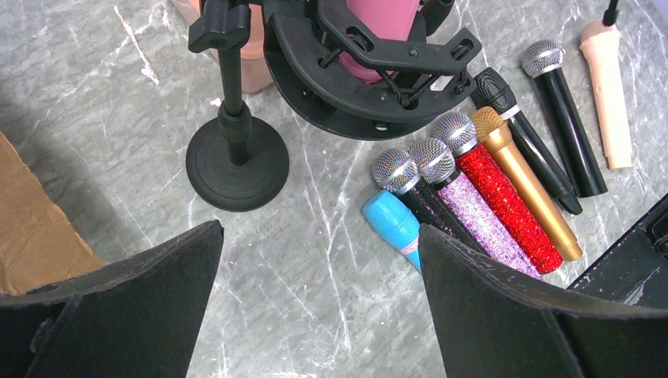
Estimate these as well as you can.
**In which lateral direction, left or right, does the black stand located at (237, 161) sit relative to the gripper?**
Left

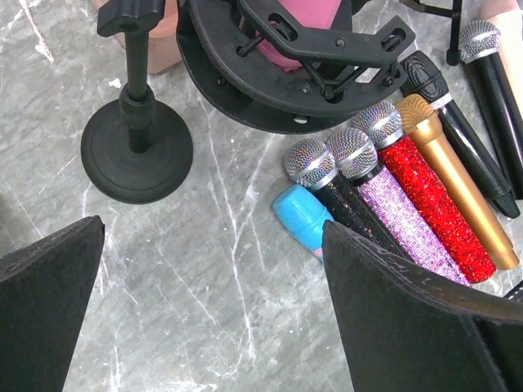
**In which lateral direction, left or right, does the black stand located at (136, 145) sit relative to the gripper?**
Left

